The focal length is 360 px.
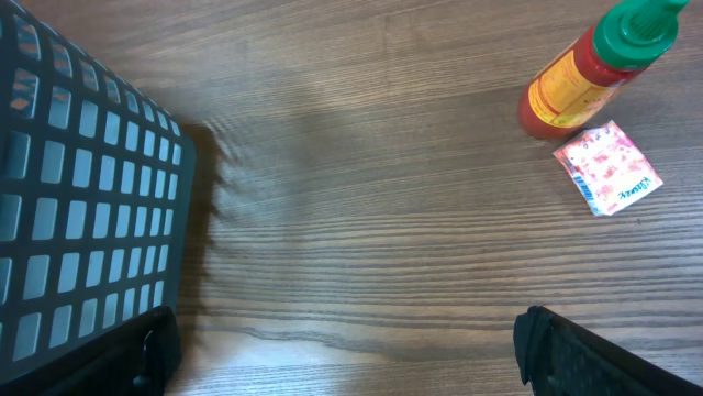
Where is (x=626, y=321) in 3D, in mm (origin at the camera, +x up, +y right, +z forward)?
(-116, 258, 332)

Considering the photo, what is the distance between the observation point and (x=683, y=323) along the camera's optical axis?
1.063ft

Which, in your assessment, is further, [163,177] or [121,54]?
[121,54]

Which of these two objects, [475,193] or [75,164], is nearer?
[75,164]

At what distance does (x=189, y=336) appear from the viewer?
0.402m

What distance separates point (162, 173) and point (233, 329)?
0.605 feet

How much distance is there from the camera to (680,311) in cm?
32.5

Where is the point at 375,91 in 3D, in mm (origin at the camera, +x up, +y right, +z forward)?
(118, 25, 393)

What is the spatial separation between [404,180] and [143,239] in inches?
10.14

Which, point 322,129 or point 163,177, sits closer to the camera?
point 163,177

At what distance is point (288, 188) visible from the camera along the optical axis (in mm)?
398

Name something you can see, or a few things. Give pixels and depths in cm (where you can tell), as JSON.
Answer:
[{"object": "green cap", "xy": [634, 35], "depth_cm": 20.6}, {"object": "grey mesh basket", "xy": [76, 198]}, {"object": "small pink sachet", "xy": [607, 166], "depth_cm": 32.0}]

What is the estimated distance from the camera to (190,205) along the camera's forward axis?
41.6 cm

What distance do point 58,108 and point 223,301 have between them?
0.248m

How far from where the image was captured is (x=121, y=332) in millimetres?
75

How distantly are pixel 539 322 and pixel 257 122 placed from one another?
0.378m

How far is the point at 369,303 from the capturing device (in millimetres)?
372

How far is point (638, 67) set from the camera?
0.706 ft
